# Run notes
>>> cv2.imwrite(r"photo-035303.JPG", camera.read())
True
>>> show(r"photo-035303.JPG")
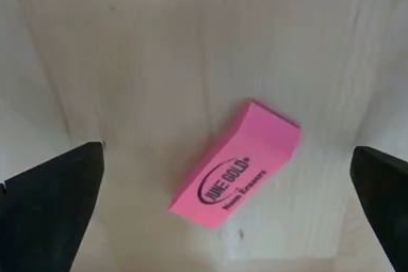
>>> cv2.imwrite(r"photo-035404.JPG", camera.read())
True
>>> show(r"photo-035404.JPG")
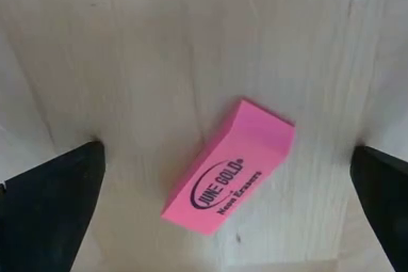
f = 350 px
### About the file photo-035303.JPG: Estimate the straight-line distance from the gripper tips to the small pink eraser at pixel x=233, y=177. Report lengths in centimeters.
0.6 cm

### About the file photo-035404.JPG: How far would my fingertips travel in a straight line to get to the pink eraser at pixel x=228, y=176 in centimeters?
0.6 cm

